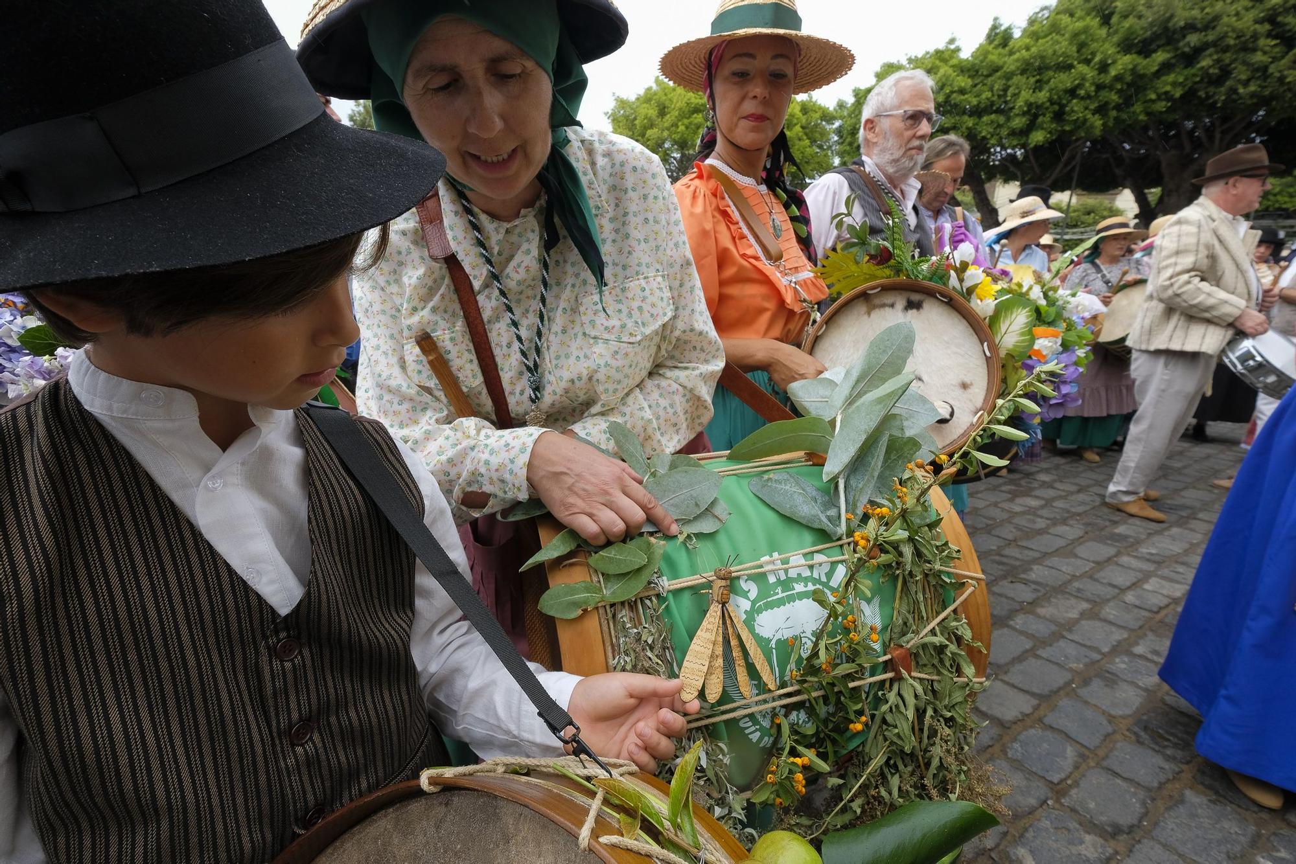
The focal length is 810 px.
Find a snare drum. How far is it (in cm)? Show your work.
Location: (750, 597)
Endpoints: (556, 624), (980, 570)
Span in pixels = sqrt((980 - 556)**2 + (624 - 570)**2) = 427 px
Actual span ~ 43.1 cm
Depth = focal length * actual span / span in pixels = 810 * 43.1 / 427 = 81.8 cm
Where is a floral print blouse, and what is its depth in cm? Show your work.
Location: (580, 337)
Endpoints: (359, 407), (689, 267)
Span in pixels = sqrt((689 - 359)**2 + (407 - 267)**2) = 358 px
Actual span ~ 43.9 cm
Depth = focal length * actual span / span in pixels = 810 * 43.9 / 358 = 99.3 cm
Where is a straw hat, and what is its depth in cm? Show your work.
Location: (1022, 215)
Endpoints: (986, 234), (1055, 210)
Span in pixels = sqrt((1055 - 986)**2 + (234 - 210)**2) = 73 px
Actual span ~ 33.6 cm
Depth = focal length * actual span / span in pixels = 810 * 33.6 / 73 = 372.8 cm
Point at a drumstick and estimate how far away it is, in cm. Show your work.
Location: (444, 374)
Endpoints: (418, 331), (468, 416)
Span in pixels = sqrt((468 - 418)**2 + (416 - 331)**2) = 99 px
Actual span ~ 11.5 cm
Depth = focal length * actual span / span in pixels = 810 * 11.5 / 99 = 94.1 cm
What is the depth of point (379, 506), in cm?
75.6
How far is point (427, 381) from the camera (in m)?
0.954
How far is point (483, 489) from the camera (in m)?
0.896
